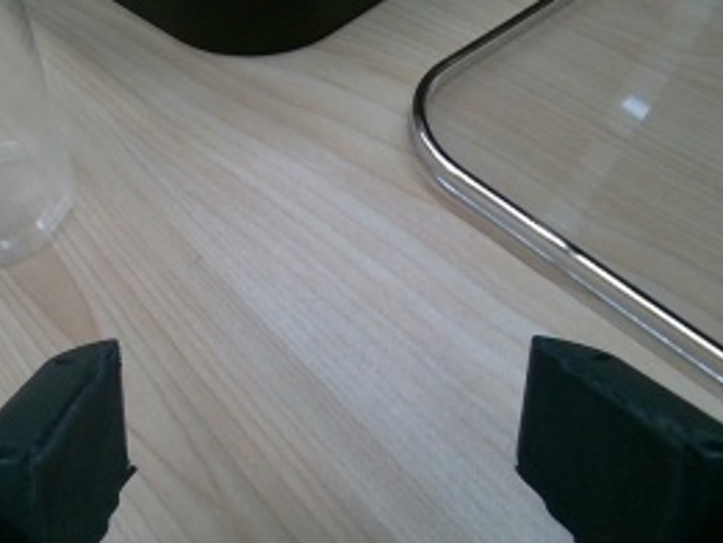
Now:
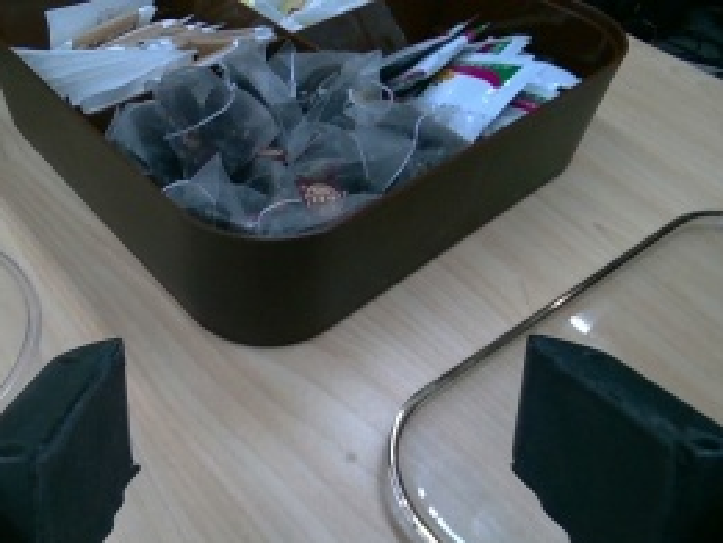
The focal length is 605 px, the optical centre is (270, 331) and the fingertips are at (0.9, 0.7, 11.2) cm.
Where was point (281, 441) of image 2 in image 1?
[296, 132]
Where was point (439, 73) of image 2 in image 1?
out of view
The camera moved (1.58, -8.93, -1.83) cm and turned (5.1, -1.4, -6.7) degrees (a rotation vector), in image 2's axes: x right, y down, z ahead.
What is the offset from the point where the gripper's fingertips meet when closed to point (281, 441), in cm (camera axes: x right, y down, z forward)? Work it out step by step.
Same point in image 1: (296, 132)
Lens distortion: small
Without the rotation = (296, 132) rotated by (-5.1, 1.4, 6.7) degrees = (329, 195)
Disparity in y = 195 - 441 = -246 px
Pixels from centre = 195 - 331 = -136 px
Depth = (focal length × move down - pixels from centre × move ahead) / disparity = (605 × (-8.93) - (-136) × (-1.83)) / (-246) = (-5402.65 - 248.88) / (-246) = -5651.53 / (-246) = 23.0 cm
Right of the camera = (x - centre x) × depth / focal length = (281 - 270) × 23.0 / 605 = 0.4 cm
Down from the camera = (y - centre y) × depth / focal length = (441 - 331) × 23.0 / 605 = 4.2 cm
From the fingertips = (right, down, depth) - fingertips = (0.4, 4.2, 23.0) - (0.9, 0.7, 11.2) = (-0.5, 3.5, 11.8) cm
Between the fingers? no
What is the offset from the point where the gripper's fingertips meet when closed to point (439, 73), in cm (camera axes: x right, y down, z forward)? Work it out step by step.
Same point in image 1: out of view, so can't triangulate
Depth by eye ≈ 31.0 cm
Right of the camera ≈ 8.7 cm
Down from the camera ≈ -13.4 cm
From the fingertips = (right, down, depth) - fingertips = (8.7, -13.4, 31.0) - (0.9, 0.7, 11.2) = (7.8, -14.1, 19.8) cm
Between the fingers? no
